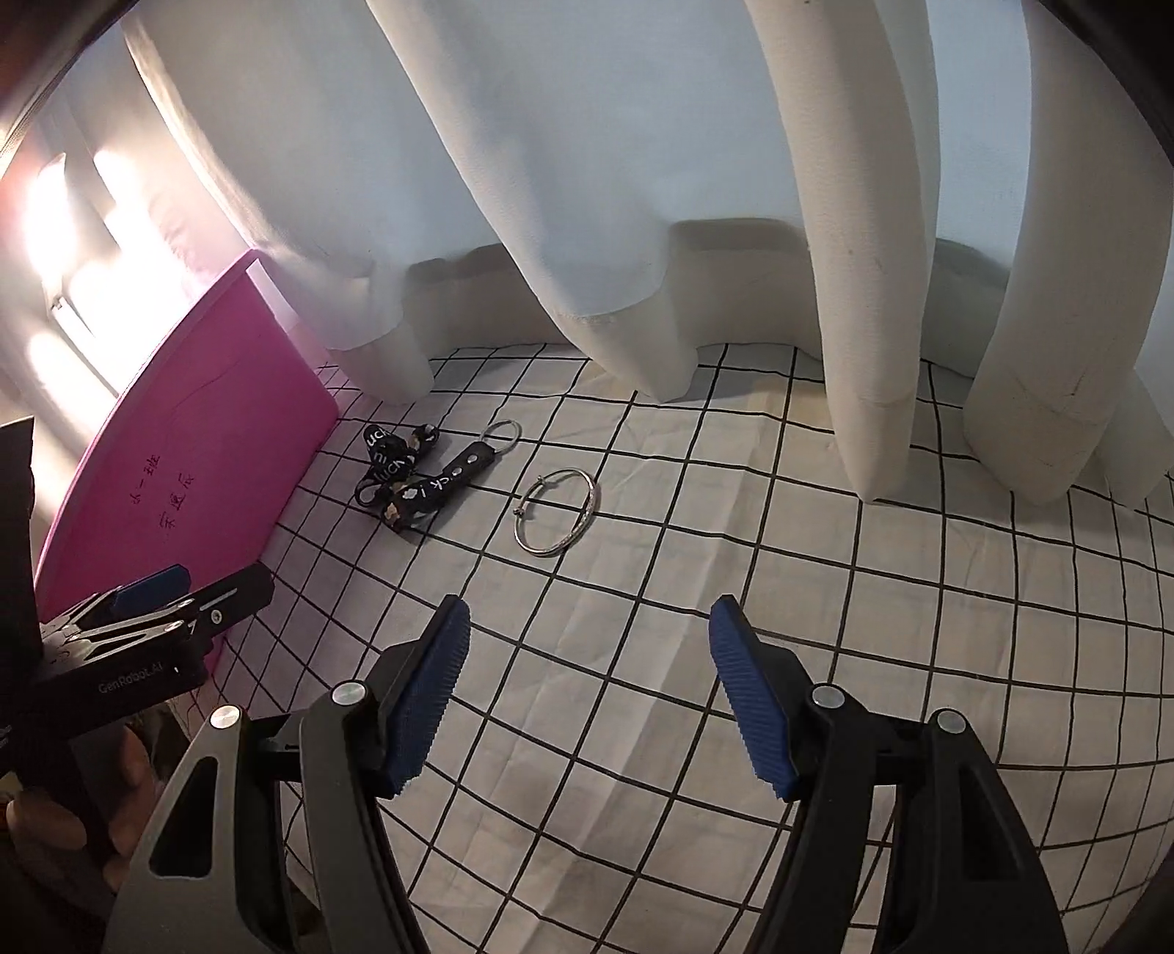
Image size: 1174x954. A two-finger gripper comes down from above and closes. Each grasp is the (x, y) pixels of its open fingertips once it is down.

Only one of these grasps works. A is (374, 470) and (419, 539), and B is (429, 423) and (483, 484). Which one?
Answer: A

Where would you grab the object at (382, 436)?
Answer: [[360, 524], [442, 446]]

